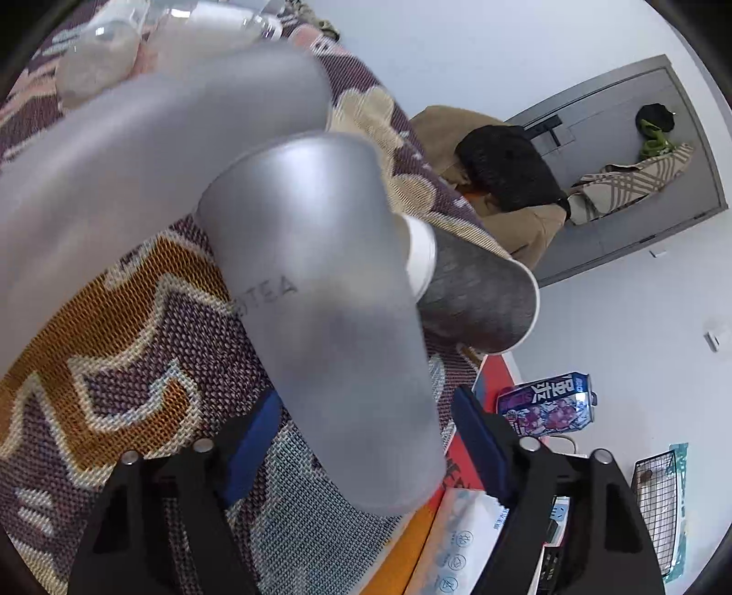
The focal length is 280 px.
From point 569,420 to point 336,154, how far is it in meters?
0.297

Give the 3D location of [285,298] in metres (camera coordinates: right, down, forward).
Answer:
(-0.026, -0.005, 0.087)

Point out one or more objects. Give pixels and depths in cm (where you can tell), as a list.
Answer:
- frosted grey cup marked TEA (320, 311): 8.8 cm
- tissue pack (461, 545): 13.8 cm
- purple can (549, 402): 23.1 cm
- dark paper cup (476, 298): 17.2 cm
- longer frosted cup (138, 151)

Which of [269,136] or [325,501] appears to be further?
[325,501]

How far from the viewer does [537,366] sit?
95.9cm

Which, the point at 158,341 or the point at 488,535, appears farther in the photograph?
the point at 488,535

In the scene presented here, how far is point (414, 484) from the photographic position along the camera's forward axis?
106 mm

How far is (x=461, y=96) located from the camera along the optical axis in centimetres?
105.6

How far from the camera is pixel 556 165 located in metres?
1.012

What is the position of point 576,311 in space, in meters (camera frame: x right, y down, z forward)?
(0.973, -0.014, 1.030)

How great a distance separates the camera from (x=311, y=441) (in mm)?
109

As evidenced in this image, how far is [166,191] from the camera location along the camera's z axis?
7.4 centimetres

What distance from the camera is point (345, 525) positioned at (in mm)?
125

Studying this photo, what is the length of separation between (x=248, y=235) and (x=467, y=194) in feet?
2.405

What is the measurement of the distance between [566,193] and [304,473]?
148.4cm

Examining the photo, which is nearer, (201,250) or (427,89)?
(201,250)

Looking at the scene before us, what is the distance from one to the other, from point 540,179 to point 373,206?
71.4cm

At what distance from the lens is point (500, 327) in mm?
193
